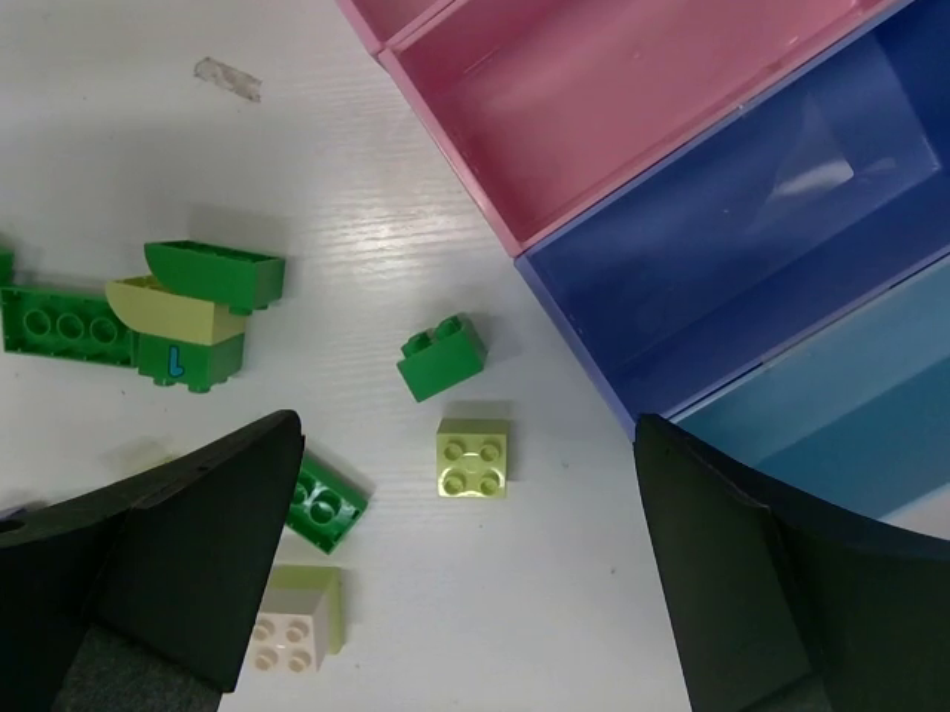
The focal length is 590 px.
How far is the longer green brick at (48, 322) beyond where the jaws currently end, along the gripper axis? Still 99 mm.
How far is the pink bin at (549, 100) beyond where the jaws currently end, along the gripper axis? Still 152 mm.
Could you tell me how far to the left or right the pink bin at (549, 100) is from the fingers? 30 mm to the right.
If the gripper were to line up with the longer green brick at (48, 322), would it shift left or right? For the longer green brick at (48, 322), it's left.
